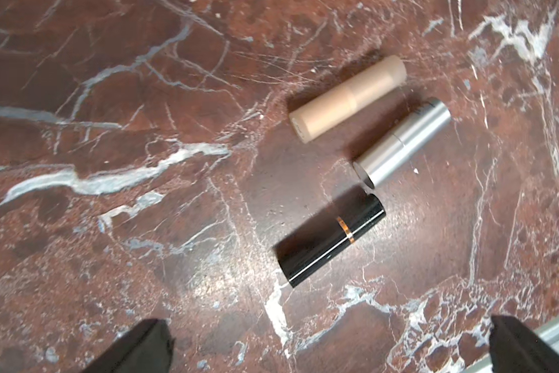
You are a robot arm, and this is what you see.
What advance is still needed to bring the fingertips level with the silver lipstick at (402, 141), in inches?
approximately 5.7 in
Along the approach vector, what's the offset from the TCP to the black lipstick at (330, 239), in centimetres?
approximately 11.0 cm
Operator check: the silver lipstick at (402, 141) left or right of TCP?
right
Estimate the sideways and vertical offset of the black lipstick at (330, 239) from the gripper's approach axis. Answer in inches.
0.1 in to the right / 2.6 in down
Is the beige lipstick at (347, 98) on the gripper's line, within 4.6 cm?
yes
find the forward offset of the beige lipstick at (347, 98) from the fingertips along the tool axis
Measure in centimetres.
approximately 14.4 cm
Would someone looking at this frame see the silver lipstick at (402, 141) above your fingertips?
yes
